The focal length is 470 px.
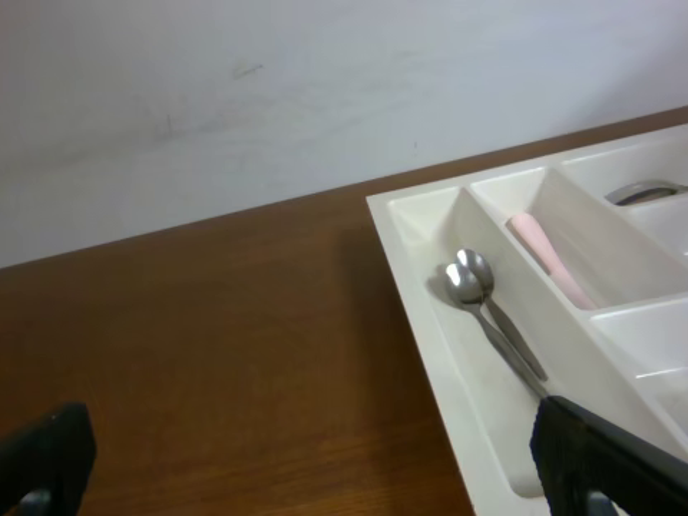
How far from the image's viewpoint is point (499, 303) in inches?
14.46

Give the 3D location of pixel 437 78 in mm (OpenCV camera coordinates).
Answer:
(114, -219, 574)

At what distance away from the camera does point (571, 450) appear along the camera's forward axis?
0.276ft

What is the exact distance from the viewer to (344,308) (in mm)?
401

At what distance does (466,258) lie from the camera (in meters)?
0.384

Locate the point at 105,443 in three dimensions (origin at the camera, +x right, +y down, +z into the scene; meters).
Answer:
(-0.171, 0.133, 0.322)

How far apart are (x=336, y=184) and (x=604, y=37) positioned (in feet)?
1.203

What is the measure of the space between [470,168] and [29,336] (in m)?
0.540

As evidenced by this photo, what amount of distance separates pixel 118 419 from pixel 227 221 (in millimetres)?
316

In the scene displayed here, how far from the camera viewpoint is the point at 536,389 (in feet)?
0.961

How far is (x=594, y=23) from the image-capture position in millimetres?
563

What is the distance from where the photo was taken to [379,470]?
0.878 feet

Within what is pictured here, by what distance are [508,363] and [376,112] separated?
0.376 m

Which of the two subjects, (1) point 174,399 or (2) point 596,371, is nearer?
(2) point 596,371

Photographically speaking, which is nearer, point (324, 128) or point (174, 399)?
point (174, 399)

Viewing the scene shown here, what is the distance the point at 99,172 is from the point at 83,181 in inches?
0.99

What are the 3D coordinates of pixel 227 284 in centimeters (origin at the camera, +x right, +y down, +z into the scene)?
(-12.0, 2.7, 47.2)

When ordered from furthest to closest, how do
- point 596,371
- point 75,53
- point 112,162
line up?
point 112,162, point 75,53, point 596,371

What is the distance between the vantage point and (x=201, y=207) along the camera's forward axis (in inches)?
24.41

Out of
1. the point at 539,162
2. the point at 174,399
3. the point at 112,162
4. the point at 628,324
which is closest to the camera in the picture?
the point at 628,324

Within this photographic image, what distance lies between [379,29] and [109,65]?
1.038 ft

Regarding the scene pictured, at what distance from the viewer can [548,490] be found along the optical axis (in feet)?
0.303

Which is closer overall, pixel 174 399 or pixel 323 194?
pixel 174 399
